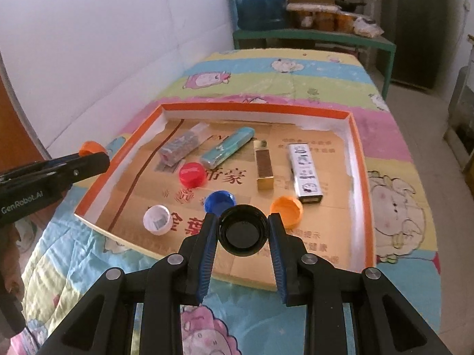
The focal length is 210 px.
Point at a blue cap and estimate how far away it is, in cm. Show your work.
Location: (218, 201)
Edges: (205, 211), (231, 193)
Apparent size = sqrt((231 - 205)^2 + (211 - 193)^2) = 32 px
Physical size: about 3.0 cm
Depth = focal length * physical size / apparent size = 210 * 3.0 / 32 = 19.7 cm
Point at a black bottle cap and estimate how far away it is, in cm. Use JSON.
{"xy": [243, 227], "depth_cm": 11.7}
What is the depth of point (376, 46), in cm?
72.4
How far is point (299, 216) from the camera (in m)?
0.18
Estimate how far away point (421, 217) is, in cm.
16.5
